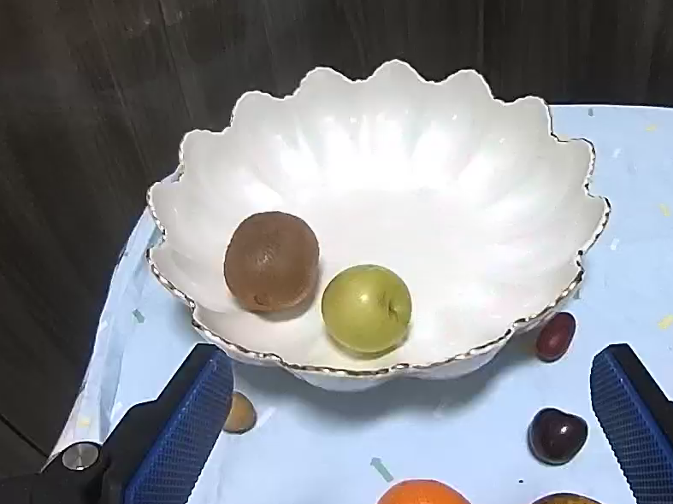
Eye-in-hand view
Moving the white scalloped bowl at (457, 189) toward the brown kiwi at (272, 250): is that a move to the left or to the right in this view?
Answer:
left
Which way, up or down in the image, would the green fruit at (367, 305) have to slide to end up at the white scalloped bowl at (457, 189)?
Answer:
up
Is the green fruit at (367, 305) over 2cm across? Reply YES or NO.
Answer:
YES
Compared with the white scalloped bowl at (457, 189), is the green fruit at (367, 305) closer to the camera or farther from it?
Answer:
closer
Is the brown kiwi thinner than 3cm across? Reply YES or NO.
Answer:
NO
